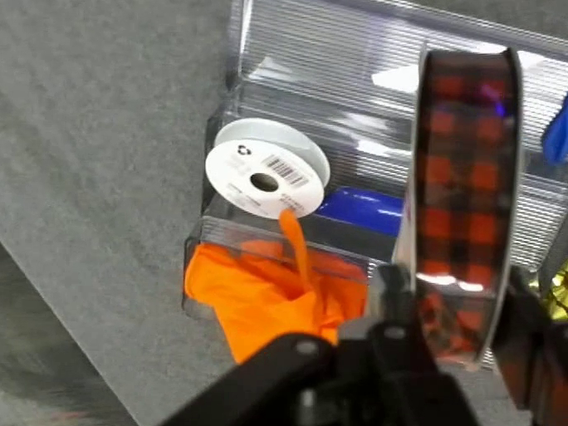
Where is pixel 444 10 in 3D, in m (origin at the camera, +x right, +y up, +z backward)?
(0.105, 0.132, -0.397)

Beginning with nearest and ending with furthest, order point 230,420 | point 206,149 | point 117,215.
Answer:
point 230,420 → point 206,149 → point 117,215

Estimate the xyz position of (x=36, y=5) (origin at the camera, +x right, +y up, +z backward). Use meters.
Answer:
(-0.180, 0.151, -0.474)

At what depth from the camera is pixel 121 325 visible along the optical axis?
2.121 feet

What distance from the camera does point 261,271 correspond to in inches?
16.05

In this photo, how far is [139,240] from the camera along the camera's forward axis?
0.574 metres

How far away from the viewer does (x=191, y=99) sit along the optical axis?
0.481 m

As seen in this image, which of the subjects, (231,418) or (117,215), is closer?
(231,418)

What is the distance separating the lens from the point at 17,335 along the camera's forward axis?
1877 millimetres

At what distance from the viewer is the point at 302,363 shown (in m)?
0.113

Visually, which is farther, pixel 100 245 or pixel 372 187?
pixel 100 245

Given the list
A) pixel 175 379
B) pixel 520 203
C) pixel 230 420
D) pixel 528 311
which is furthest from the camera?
pixel 175 379

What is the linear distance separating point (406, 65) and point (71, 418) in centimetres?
197.1

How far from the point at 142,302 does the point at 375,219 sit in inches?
11.33

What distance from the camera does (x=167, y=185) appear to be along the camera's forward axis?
53.1 cm

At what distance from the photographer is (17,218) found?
59.9 cm

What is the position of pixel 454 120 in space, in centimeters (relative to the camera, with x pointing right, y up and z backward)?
(4.2, 2.3, -14.7)

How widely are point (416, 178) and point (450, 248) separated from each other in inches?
0.77

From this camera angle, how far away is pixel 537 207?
42.6cm

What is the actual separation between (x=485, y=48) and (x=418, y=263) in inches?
11.52

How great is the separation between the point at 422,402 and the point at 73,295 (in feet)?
1.955

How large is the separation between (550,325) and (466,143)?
0.156ft

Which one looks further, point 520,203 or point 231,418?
point 520,203
